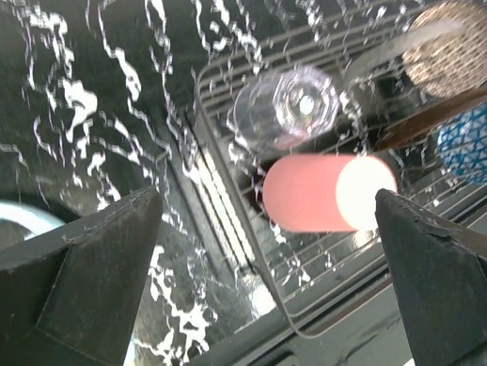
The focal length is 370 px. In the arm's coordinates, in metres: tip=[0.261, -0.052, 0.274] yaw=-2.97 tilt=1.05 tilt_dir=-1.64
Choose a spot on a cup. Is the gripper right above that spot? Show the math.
Cup: pixel (330, 192)
Spot straight below the gripper: (177, 195)
Gap right in the image ≈ 0.100 m
Gap up in the image ≈ 0.004 m
Image right, in the arm's axes = (cos(yaw), sin(yaw)) = (cos(-2.97), sin(-2.97)) = (-0.985, -0.171)
Image up, in the arm's axes = (-sin(yaw), cos(yaw)) = (0.171, -0.985)
Move = gap right × image right + gap up × image up = 0.100 × (-0.985, -0.171) + 0.004 × (0.171, -0.985) = (-0.098, -0.021) m
Goal = tip + move = (0.261, -0.052) + (-0.098, -0.021) = (0.163, -0.073) m
Distance to move = √((-0.098)² + (-0.021)²) = 0.100 m
Lined up (within 0.02 m)? 0.100 ≥ 0.02, so no
